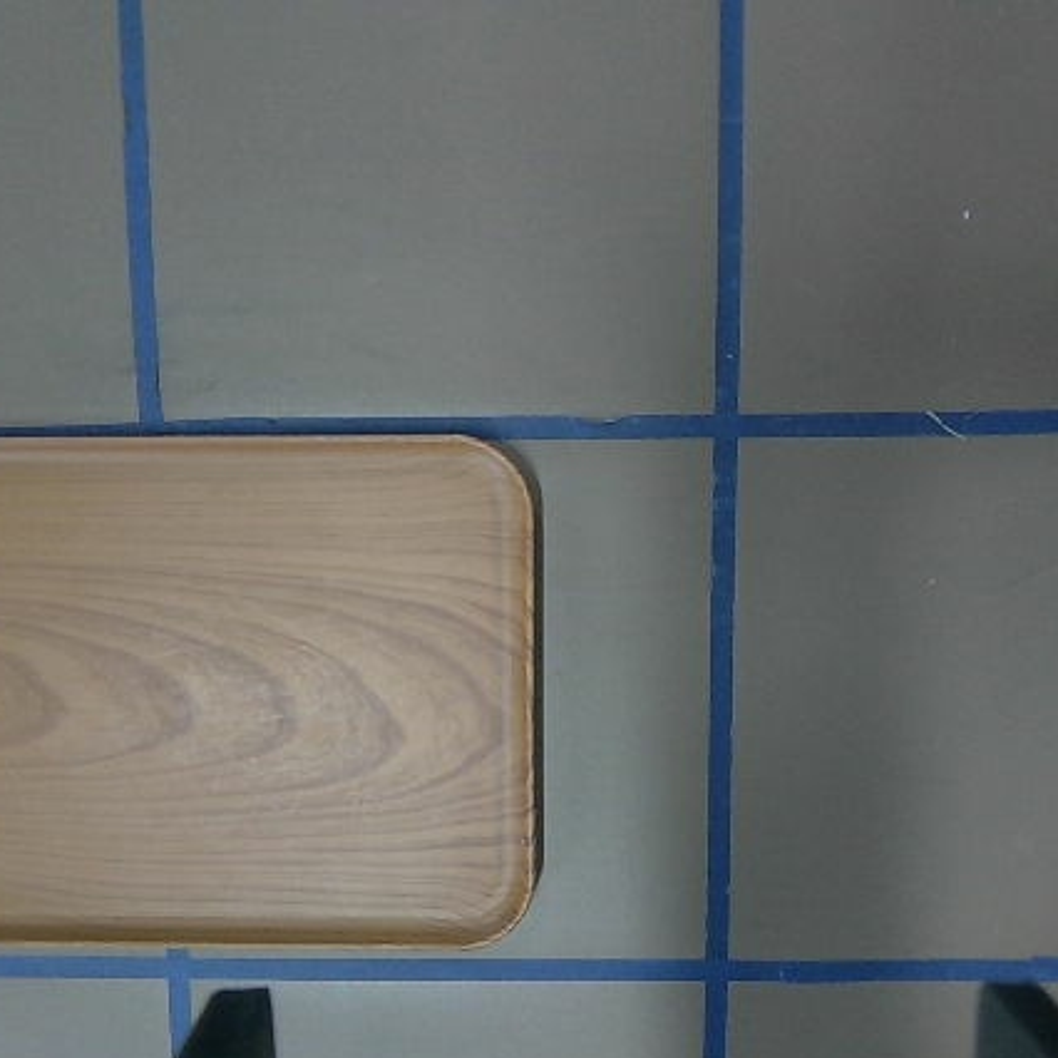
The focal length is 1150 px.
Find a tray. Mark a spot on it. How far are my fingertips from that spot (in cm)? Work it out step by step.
Where the fingertips would meet: at (617, 1013), depth ≈ 16.0 cm
Tray: at (160, 689), depth ≈ 50.4 cm
Ahead = object depth − fingertip depth = 50.4 − 16.0 = 34.4 cm
Right of the fingertips ≈ -17.3 cm
Down from the fingertips ≈ -1.9 cm
Total distance = √(ahead² + right² + down²) = √(34.4² + (-17.3)² + (-1.9)²) = 38.6 cm
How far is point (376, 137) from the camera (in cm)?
47.2
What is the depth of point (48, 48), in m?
0.471
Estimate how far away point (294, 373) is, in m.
0.486
